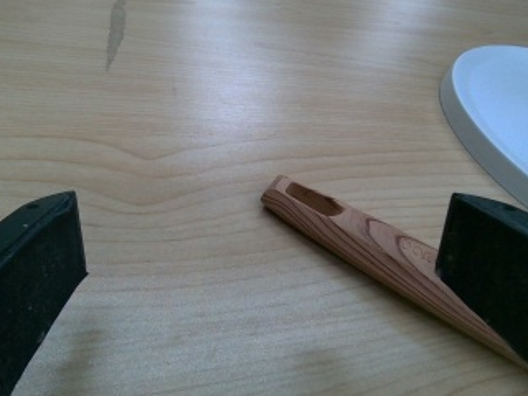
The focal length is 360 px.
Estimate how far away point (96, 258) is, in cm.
12.5
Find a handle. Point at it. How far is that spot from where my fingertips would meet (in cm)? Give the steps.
Where the fingertips would meet: pixel (254, 204), depth: about 11.2 cm
Handle: pixel (372, 245), depth: about 13.2 cm
Forward = object depth - fingertip depth = 13.2 - 11.2 = 2.0 cm
Right of the fingertips: about 4.5 cm
Down from the fingertips: about 1.5 cm
Distance = sqrt(forward^2 + right^2 + down^2) = sqrt(2.0^2 + 4.5^2 + 1.5^2) = 5.1 cm
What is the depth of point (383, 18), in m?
0.310
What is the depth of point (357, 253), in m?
0.133
